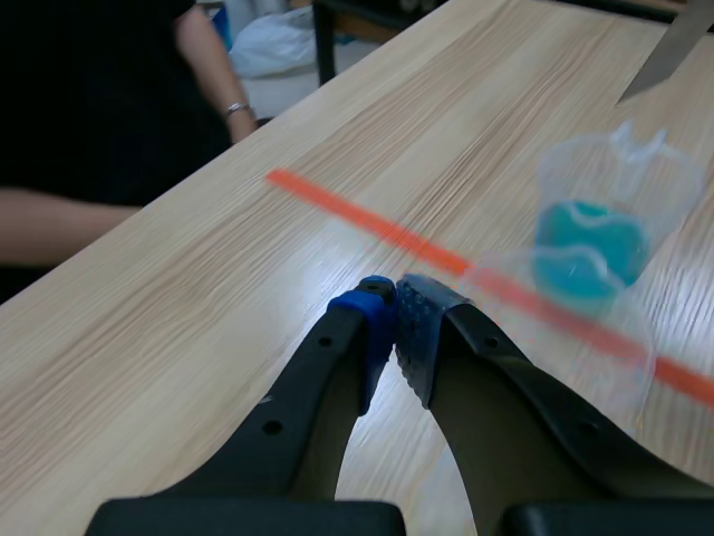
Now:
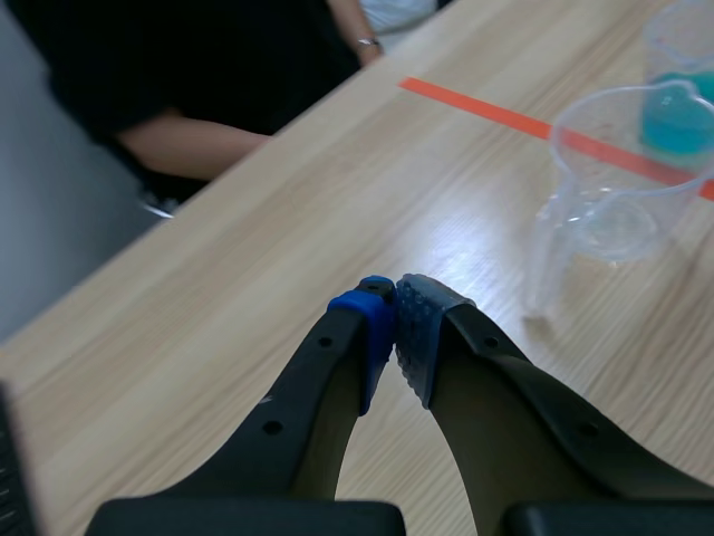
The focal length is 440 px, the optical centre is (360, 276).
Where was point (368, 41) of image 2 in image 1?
[239, 106]
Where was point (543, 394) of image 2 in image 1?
on the gripper
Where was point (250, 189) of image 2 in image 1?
[62, 315]
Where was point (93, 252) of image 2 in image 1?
out of view
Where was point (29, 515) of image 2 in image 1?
out of view
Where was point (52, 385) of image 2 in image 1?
out of view
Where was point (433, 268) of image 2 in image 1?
hidden
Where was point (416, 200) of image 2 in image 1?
[284, 341]
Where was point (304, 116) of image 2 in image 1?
[147, 210]
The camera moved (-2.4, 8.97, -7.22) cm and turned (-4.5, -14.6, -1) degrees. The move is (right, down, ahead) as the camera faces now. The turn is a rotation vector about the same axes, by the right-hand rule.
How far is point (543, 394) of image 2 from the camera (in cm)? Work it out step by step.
Match in image 1: it moves with the camera, so can't triangulate
Estimated depth: about 6.0 cm
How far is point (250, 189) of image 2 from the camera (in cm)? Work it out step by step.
Match in image 1: (62, 315)
Lens distortion: small
With the camera's turn undone = (62, 315) rotated by (4.5, 14.6, 1) degrees = (205, 274)
Disparity in y = 274 - 189 = 85 px
Pixels from centre = 274 - 276 = -2 px
Depth = (focal length * move down - pixels from centre * move ahead) / disparity = (440 * 8.97 - (-2) * (-7.22)) / 85 = (3946.8 - 14.44) / 85 = 3932.36 / 85 = 46.3 cm
